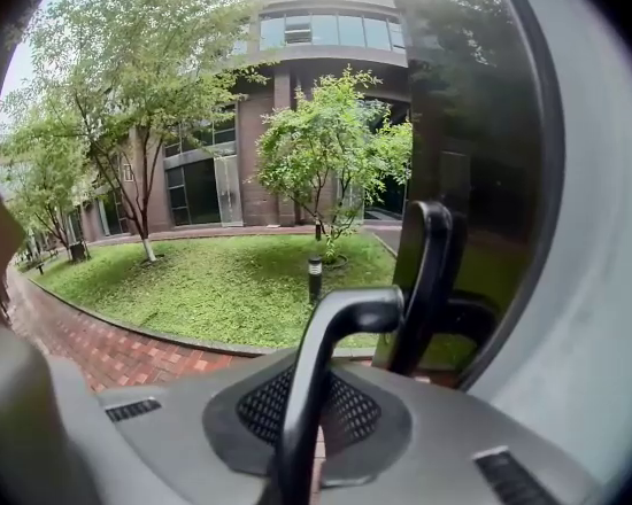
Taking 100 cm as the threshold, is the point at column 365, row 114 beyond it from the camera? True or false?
True.
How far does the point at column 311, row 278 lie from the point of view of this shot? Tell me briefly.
Approximately 167 cm.
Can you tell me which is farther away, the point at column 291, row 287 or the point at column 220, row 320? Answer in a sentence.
The point at column 291, row 287 is deeper.
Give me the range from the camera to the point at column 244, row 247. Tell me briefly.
364 cm or so.
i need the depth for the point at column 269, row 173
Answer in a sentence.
It's 214 cm away.
